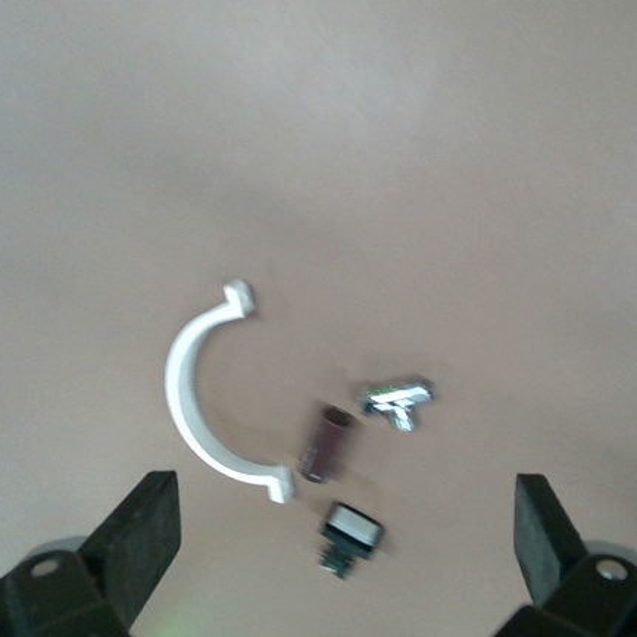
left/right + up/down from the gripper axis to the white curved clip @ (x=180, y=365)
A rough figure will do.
0.17 m to the left, 0.04 m down
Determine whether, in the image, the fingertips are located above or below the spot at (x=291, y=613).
above
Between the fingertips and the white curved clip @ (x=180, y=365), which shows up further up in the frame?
the white curved clip @ (x=180, y=365)
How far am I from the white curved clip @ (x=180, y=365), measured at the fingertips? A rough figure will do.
0.39 m
